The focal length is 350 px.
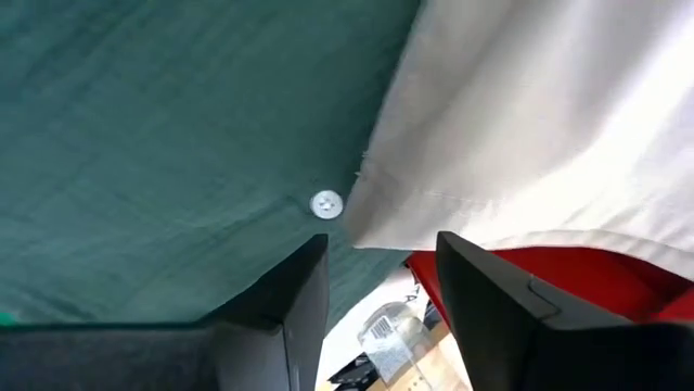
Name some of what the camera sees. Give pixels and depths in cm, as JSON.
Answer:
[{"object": "silver snap", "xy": [324, 203], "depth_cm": 13.9}]

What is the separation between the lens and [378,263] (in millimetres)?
177

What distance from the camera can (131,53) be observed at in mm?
92

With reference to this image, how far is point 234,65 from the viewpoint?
0.103 meters

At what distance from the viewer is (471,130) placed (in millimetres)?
134

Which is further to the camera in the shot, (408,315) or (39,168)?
(408,315)

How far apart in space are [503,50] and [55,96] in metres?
0.136

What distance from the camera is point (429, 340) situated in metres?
0.491

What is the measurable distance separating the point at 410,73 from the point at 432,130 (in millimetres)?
23

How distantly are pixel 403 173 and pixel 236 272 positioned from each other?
7.9 cm

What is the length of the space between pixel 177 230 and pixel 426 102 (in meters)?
0.101

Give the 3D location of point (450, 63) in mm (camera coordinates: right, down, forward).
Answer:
(36, -46, 121)

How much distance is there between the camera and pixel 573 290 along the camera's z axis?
0.757ft

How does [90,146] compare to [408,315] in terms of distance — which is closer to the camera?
[90,146]

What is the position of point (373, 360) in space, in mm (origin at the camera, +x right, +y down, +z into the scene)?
(36, 221, 469)

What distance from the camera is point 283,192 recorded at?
0.430 feet

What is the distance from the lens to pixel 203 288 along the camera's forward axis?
0.468 ft

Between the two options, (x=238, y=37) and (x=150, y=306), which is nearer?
(x=238, y=37)
